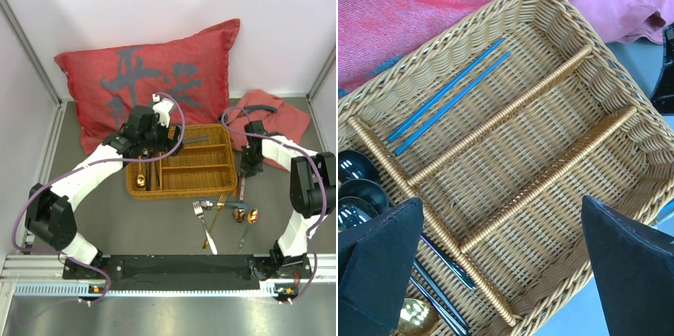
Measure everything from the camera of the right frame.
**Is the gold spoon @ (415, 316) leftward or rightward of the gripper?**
Left

